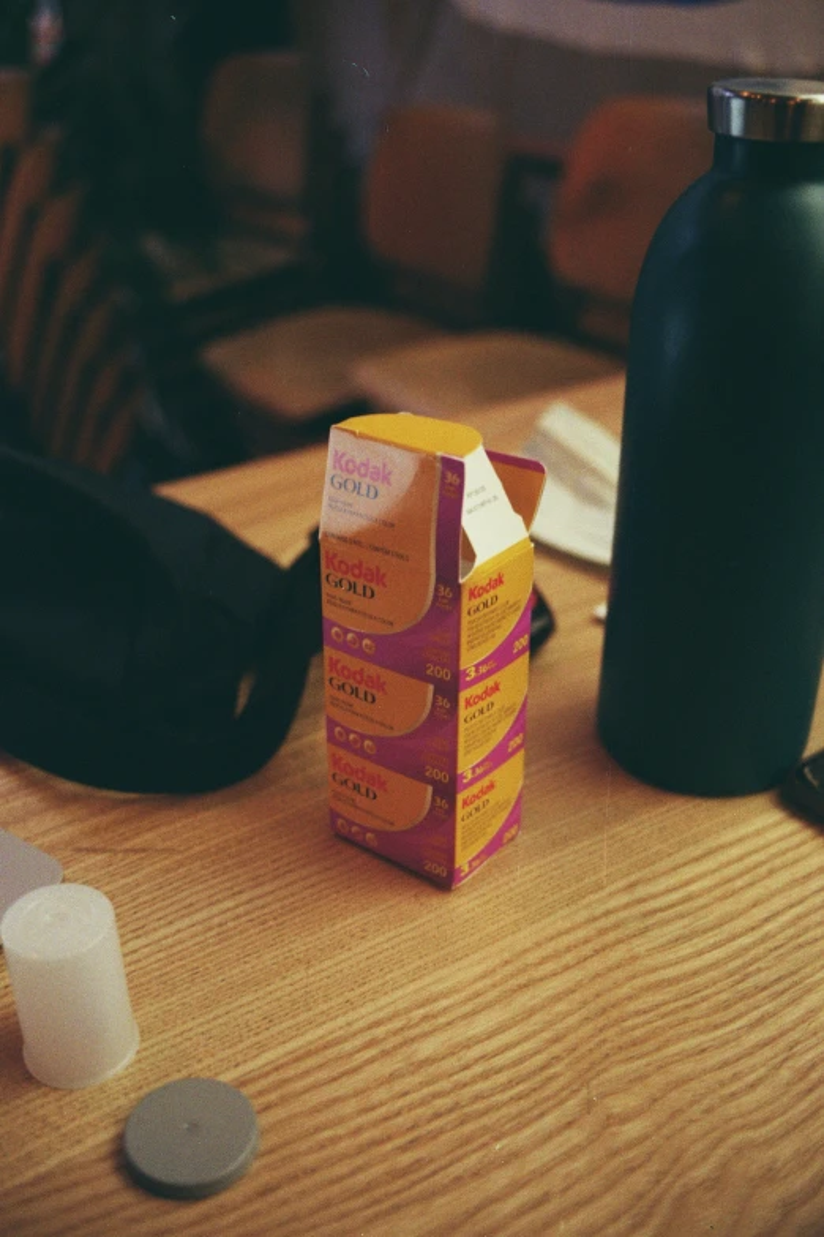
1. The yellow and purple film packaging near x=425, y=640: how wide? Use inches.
A gripper closing on the yellow and purple film packaging near x=425, y=640 needs an opening of about 2.5 inches.
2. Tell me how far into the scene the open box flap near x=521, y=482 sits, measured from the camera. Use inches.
Seen from the camera, the open box flap near x=521, y=482 lies at a depth of 20.8 inches.
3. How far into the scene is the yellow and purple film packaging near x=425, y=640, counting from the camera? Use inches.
The depth of the yellow and purple film packaging near x=425, y=640 is 20.3 inches.
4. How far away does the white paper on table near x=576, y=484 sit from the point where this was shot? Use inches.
Relative to the camera, the white paper on table near x=576, y=484 sits at a depth of 29.6 inches.
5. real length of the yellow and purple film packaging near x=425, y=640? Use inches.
The span of the yellow and purple film packaging near x=425, y=640 along its longest direction is 5.6 inches.
